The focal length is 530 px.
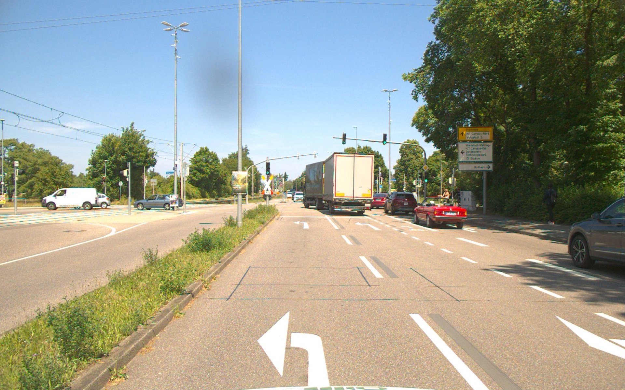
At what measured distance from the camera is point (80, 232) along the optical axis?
19724mm

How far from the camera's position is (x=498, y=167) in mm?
35304

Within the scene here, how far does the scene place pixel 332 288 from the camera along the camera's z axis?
8484 mm

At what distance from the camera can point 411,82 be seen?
31794 mm

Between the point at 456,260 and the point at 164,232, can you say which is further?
the point at 164,232

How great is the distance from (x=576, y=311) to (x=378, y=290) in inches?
112

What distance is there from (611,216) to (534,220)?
1668 cm

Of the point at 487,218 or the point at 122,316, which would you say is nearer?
the point at 122,316

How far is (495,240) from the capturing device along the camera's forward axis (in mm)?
17612

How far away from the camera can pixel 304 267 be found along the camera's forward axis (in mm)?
10642

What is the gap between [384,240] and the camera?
668 inches

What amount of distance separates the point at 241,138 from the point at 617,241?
1329cm

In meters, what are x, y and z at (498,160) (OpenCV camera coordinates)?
(12.07, -2.00, 35.00)

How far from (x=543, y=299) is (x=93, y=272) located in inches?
313

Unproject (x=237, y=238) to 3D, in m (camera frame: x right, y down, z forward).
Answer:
(-2.28, 1.26, 14.91)

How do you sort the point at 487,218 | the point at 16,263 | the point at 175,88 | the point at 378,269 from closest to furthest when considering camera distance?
the point at 378,269 < the point at 16,263 < the point at 487,218 < the point at 175,88

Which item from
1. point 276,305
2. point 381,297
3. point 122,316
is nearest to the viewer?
point 122,316

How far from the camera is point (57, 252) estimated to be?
1372 centimetres

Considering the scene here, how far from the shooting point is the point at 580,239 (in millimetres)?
11636

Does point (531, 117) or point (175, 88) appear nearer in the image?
point (531, 117)

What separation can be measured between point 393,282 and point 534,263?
15.1ft

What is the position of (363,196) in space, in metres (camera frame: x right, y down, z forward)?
(2.84, 0.26, 32.71)

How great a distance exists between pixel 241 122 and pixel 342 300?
13315 millimetres
